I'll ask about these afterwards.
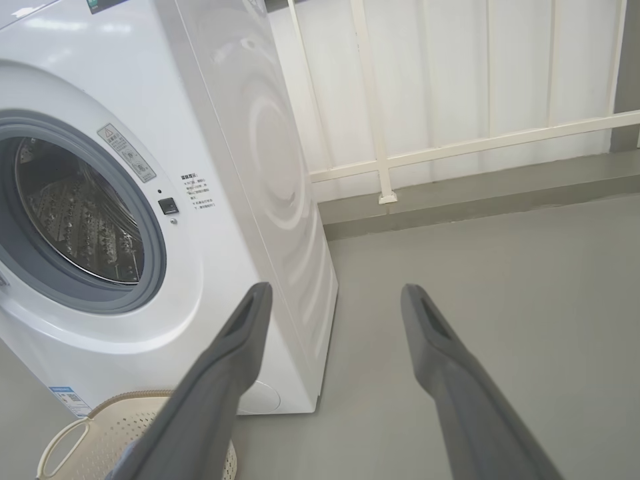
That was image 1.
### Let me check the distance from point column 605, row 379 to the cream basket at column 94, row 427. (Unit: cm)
I get 92.9 cm.

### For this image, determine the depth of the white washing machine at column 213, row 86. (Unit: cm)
About 42.5 cm from the camera.

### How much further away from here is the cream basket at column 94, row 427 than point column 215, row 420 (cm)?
Around 51.4 cm, I think.

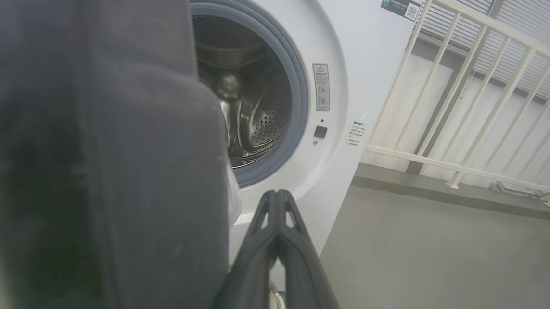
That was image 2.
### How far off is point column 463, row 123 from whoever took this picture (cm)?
Estimated at 143.2 cm.

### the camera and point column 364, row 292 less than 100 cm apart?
Yes

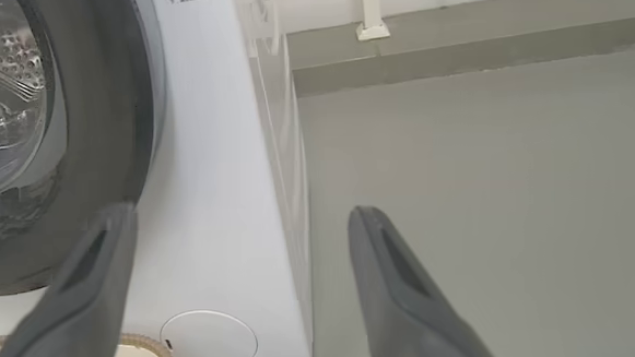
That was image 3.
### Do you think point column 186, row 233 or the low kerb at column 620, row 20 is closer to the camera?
Point column 186, row 233, by the look of it.

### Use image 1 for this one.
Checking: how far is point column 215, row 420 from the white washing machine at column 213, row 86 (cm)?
Best guess: 44.0 cm.

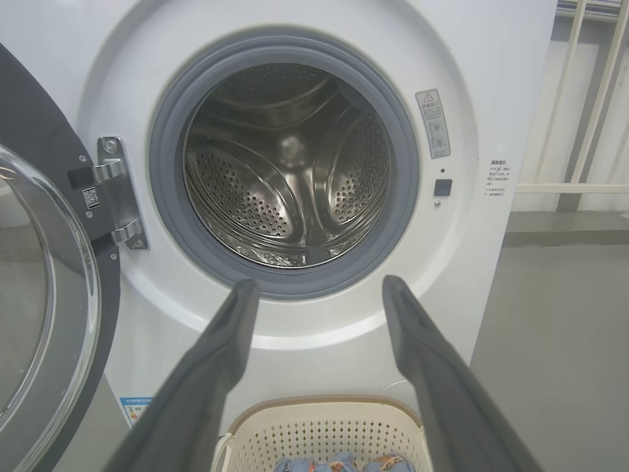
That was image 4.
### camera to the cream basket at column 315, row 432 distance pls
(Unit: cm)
Looks like 51.1 cm.

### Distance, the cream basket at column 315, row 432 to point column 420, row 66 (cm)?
Close to 55.0 cm.

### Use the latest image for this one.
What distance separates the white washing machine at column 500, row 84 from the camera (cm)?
That's 36.2 cm.

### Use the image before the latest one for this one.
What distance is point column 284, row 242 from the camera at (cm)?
It's 52.0 cm away.

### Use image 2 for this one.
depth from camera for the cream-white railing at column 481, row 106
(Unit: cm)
It's about 140.3 cm away.

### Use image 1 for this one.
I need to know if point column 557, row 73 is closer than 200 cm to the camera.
Yes

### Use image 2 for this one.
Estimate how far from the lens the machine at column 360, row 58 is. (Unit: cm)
The camera is 40.1 cm from the machine at column 360, row 58.

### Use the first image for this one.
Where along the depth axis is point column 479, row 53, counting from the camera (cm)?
Around 110.8 cm.

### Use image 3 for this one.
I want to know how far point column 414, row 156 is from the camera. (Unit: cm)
It's roughly 101.3 cm from the lens.

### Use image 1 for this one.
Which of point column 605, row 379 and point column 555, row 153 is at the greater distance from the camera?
It would be point column 555, row 153.

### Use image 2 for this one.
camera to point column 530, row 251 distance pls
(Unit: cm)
The camera is 112.0 cm from point column 530, row 251.

